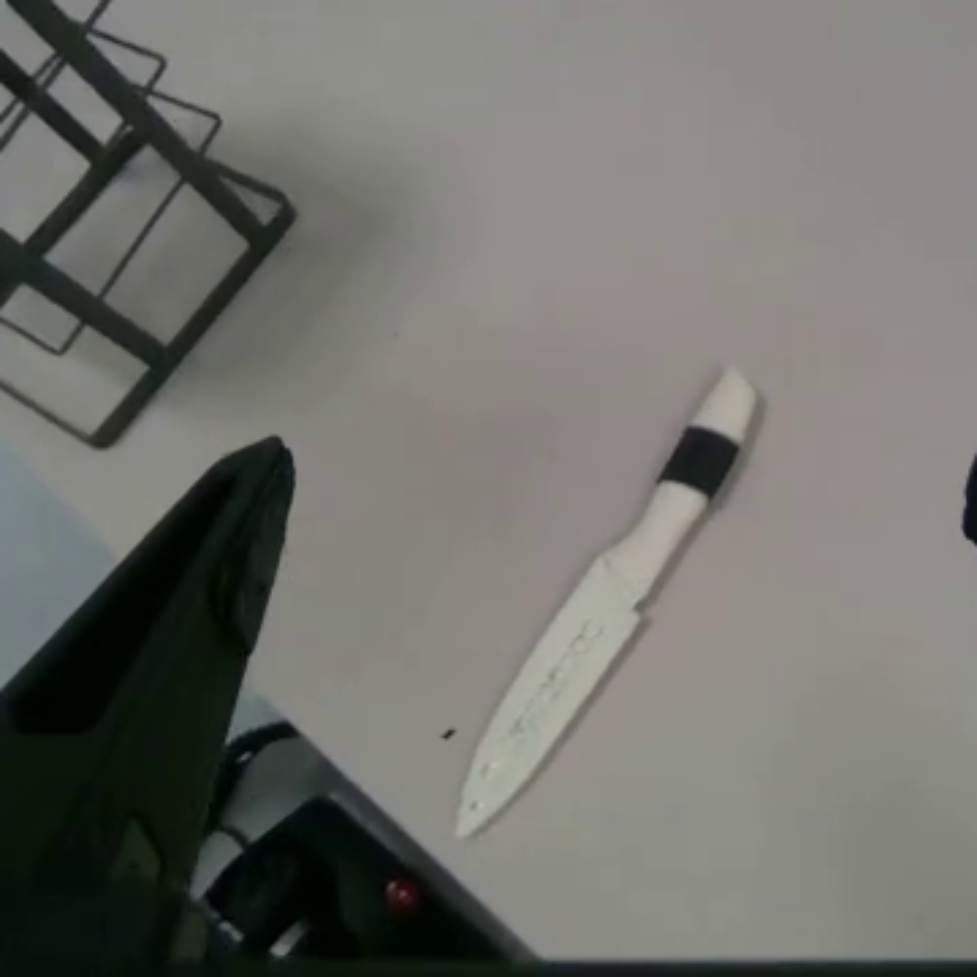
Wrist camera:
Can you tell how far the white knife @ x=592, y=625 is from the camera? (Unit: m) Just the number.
0.343

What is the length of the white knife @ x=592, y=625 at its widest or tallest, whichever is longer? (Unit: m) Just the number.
0.203

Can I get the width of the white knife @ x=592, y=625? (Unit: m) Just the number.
0.028

